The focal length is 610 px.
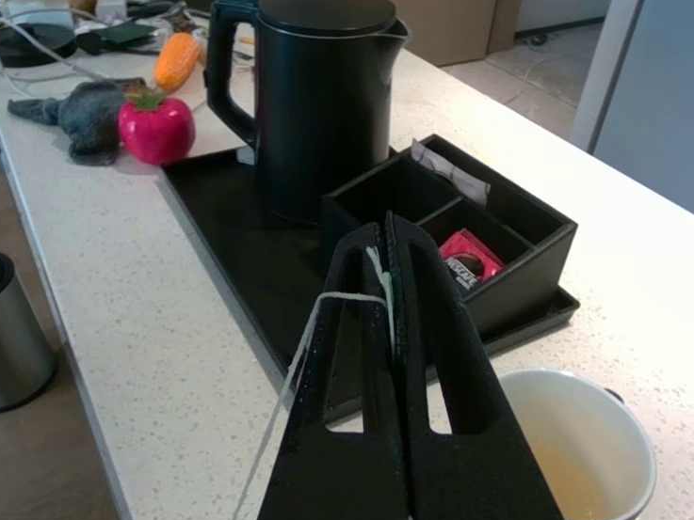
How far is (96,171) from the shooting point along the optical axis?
64.9 centimetres

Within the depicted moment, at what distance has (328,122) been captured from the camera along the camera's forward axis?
1.741 ft

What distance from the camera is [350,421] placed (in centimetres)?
40.6

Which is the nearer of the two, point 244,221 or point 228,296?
point 228,296

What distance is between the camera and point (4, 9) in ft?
3.091

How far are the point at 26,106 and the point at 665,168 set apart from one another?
158.8 centimetres

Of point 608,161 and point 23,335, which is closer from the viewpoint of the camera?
point 23,335

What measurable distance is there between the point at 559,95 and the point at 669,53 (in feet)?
4.119

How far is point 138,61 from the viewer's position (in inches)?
36.25

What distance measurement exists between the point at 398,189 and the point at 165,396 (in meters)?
0.271

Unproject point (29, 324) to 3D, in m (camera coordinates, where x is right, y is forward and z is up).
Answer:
(-0.762, 1.431, -0.156)

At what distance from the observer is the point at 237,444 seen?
0.390 m

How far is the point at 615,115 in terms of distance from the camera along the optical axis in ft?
5.905

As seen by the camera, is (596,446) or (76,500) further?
(76,500)

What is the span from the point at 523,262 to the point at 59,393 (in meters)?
1.386

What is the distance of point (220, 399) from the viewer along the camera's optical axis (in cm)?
41.7

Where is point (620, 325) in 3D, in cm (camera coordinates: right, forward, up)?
(22.2, 49.6, -5.4)

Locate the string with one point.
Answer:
[368,298]
